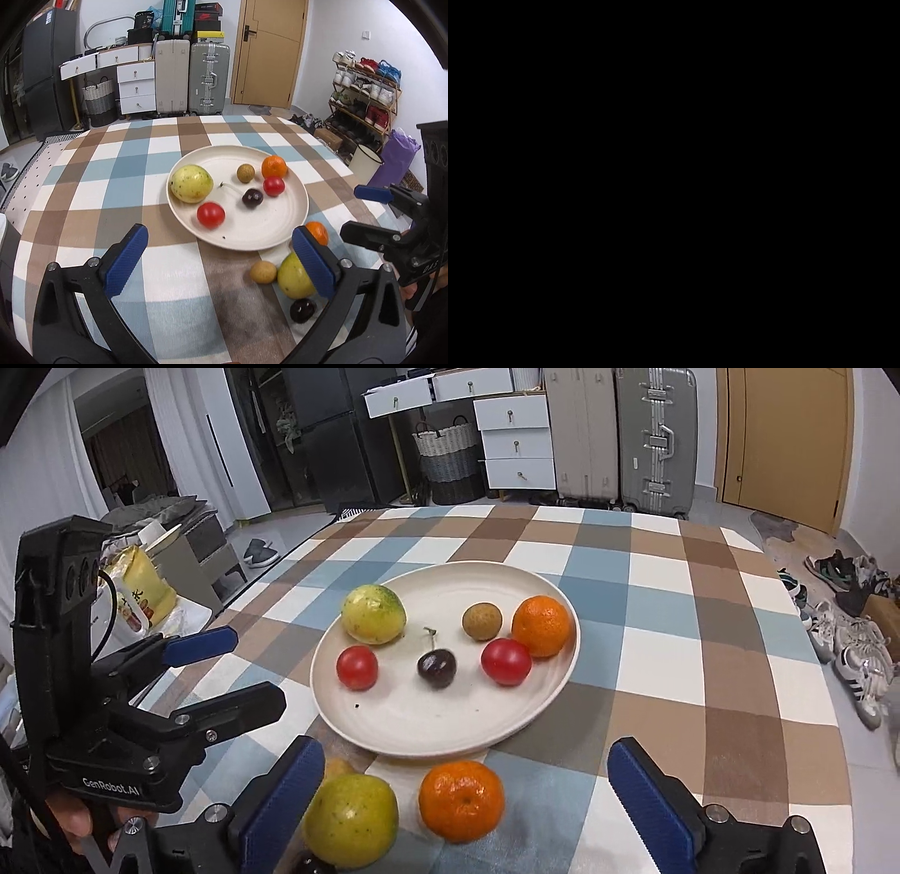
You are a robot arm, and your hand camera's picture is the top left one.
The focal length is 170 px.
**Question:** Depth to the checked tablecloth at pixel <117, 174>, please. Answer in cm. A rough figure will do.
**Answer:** 26

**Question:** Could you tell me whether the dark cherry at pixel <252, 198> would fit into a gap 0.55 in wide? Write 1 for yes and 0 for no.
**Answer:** 0

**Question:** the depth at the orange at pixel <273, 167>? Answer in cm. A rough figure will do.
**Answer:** 26

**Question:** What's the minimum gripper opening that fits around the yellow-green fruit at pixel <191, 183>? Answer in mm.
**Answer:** 53

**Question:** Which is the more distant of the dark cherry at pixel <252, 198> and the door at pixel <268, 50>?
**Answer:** door

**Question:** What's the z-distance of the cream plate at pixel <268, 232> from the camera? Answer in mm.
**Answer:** 203

